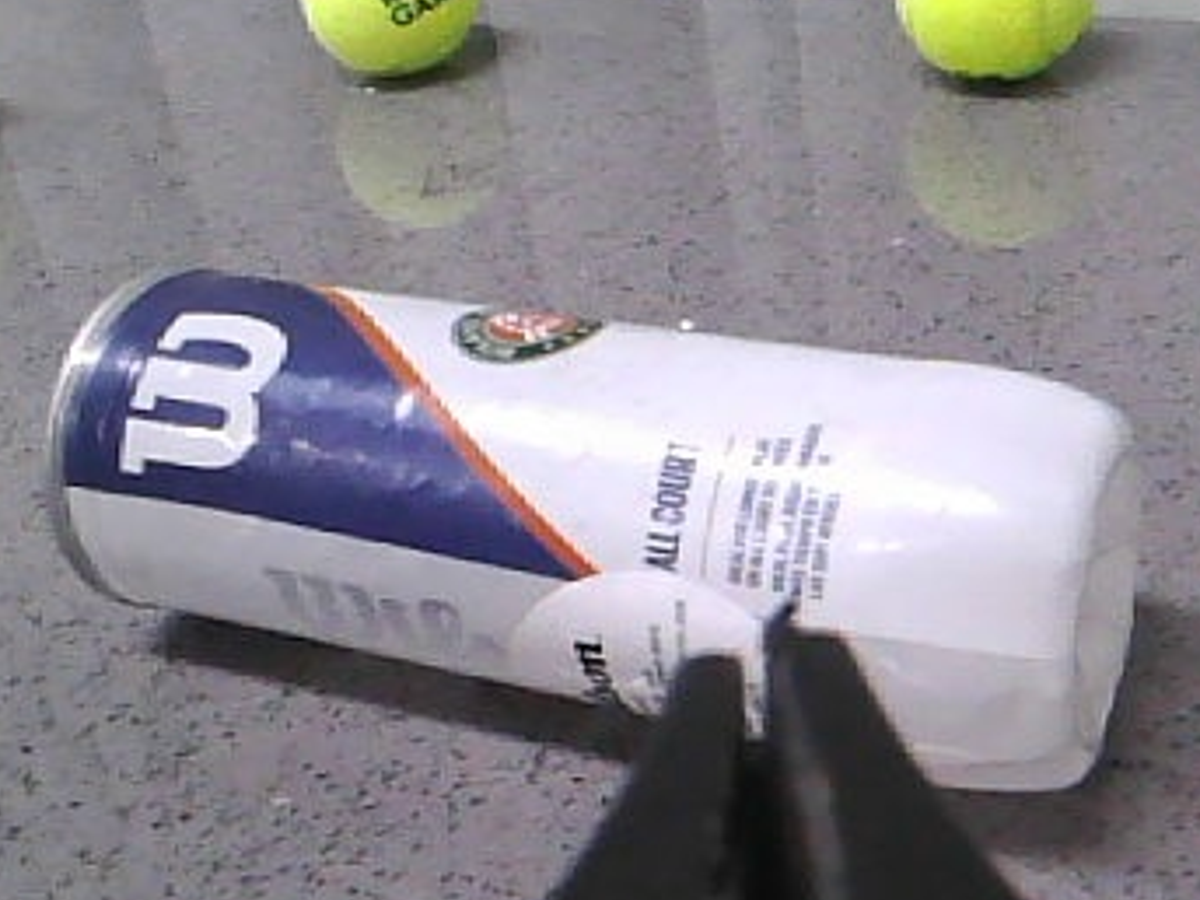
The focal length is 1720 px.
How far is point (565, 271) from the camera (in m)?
0.515
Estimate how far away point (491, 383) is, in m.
0.319
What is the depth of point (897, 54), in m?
0.642
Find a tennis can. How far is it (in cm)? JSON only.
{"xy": [547, 499], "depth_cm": 30.6}
